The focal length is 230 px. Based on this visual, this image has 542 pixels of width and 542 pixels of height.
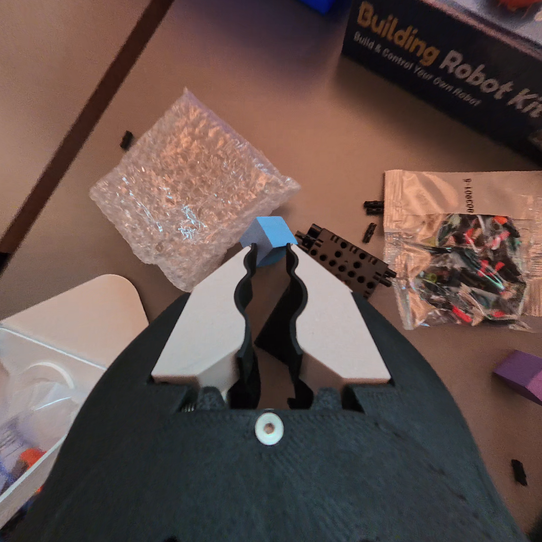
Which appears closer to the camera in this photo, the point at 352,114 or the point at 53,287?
the point at 352,114

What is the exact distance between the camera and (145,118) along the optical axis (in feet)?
0.71

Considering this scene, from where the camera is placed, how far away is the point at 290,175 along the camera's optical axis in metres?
0.20

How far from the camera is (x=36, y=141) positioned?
0.745ft

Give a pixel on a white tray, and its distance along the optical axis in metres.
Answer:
[44, 352], 0.212 metres

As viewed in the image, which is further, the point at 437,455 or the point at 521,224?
the point at 521,224

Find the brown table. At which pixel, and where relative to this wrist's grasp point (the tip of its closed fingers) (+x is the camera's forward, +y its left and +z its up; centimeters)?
[293, 102], offset (4.9, -2.0, 13.3)

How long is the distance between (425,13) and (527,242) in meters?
0.17

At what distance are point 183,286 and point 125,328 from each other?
0.273ft

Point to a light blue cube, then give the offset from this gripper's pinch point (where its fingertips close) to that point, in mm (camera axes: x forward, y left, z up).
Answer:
[268, 234], offset (-6, 2, 8)

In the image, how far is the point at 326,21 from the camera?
0.652 feet

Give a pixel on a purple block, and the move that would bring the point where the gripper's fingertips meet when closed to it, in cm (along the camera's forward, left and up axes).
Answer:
(522, 378), offset (1.0, -17.9, -9.2)

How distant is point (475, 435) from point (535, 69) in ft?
0.83

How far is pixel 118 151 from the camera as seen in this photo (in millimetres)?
218

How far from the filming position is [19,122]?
22.9 cm

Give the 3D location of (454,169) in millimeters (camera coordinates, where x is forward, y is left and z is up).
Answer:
(186, -150, 83)

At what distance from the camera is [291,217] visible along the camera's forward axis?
200 millimetres

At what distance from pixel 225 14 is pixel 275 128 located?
0.387ft

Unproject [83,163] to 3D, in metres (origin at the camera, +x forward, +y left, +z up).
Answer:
(0.221, 0.182, 0.105)

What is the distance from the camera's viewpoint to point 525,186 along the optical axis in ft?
0.58

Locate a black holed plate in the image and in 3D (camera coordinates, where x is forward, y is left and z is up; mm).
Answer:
(343,258), at (172, -55, 10)
